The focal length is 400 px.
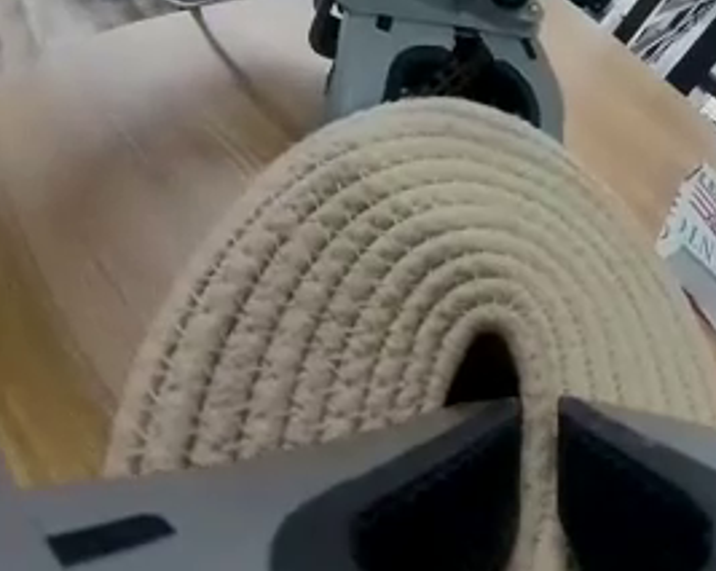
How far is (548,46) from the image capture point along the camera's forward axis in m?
0.40

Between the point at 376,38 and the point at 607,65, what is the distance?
461 mm

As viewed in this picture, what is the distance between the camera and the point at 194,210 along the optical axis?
21.2 centimetres

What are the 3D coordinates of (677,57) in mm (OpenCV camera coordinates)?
(555, -417, 500)

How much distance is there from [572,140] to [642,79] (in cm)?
29.1

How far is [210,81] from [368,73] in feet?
0.48

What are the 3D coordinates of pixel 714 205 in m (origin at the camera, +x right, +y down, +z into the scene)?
(0.304, -0.061, 0.254)

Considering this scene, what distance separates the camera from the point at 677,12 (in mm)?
450

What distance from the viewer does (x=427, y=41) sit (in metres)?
0.15

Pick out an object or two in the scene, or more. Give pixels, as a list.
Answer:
- lid (406, 247)

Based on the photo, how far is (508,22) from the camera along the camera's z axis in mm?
155

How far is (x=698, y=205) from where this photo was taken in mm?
247

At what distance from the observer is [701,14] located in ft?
1.37

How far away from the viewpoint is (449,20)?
0.15m
